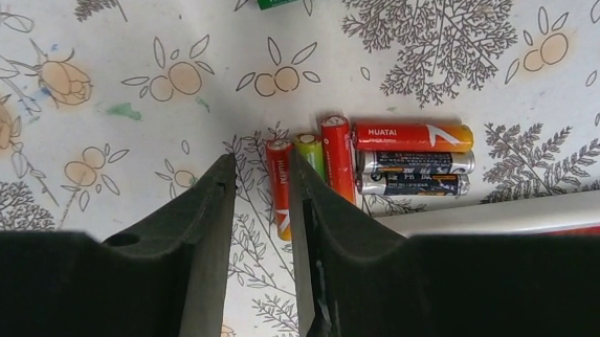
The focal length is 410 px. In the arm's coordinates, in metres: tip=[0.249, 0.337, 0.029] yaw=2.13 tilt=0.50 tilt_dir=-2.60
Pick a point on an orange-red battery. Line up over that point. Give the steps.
Orange-red battery: at (278, 149)
Spot straight below the gripper: (261, 151)
Error right in the picture ≈ 0.006 m
Error up in the picture ≈ 0.002 m
Picture right, in the arm's axes = (cos(yaw), sin(yaw)) = (cos(2.13), sin(2.13)) = (-0.531, 0.848)
Picture up, in the arm's axes = (-sin(yaw), cos(yaw)) = (-0.848, -0.531)
Move = error right × picture right + error up × picture up = 0.006 × (-0.531, 0.848) + 0.002 × (-0.848, -0.531) = (-0.005, 0.004) m
Target = tip + move = (0.249, 0.337) + (-0.005, 0.004) = (0.244, 0.341) m
Length of the move = √((-0.005)² + 0.004²) = 0.006 m
Lined up already (within 0.02 m)? 0.006 < 0.02, so yes
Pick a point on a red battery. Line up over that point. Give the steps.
Red battery: at (335, 128)
Spot straight below the gripper: (261, 151)
Error right in the picture ≈ 0.026 m
Error up in the picture ≈ 0.012 m
Picture right, in the arm's axes = (cos(yaw), sin(yaw)) = (cos(2.13), sin(2.13)) = (-0.531, 0.848)
Picture up, in the arm's axes = (-sin(yaw), cos(yaw)) = (-0.848, -0.531)
Move = error right × picture right + error up × picture up = 0.026 × (-0.531, 0.848) + 0.012 × (-0.848, -0.531) = (-0.024, 0.016) m
Target = tip + move = (0.249, 0.337) + (-0.024, 0.016) = (0.225, 0.353) m
Length of the move = √((-0.024)² + 0.016²) = 0.029 m
Lined up already (within 0.02 m)? 0.029 ≥ 0.02, so no
